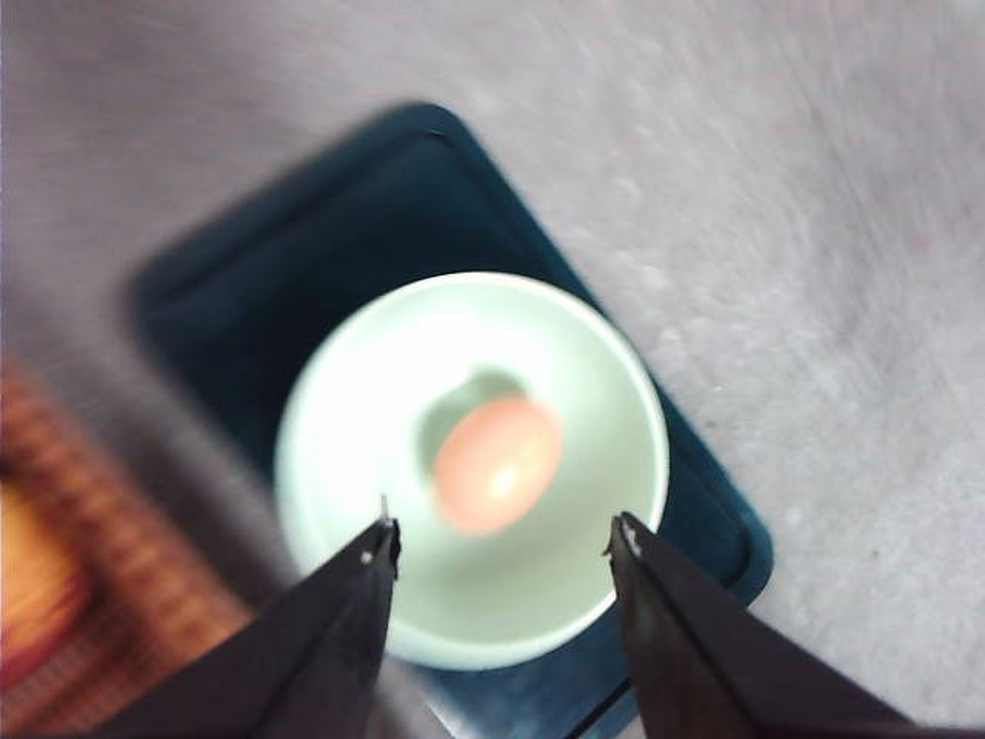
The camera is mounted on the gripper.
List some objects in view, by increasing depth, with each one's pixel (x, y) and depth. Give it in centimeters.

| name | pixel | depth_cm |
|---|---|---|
| brown wicker basket | [156, 607] | 21.7 |
| light green bowl | [365, 419] | 27.8 |
| dark blue tray | [236, 308] | 28.6 |
| orange egg | [499, 459] | 29.9 |

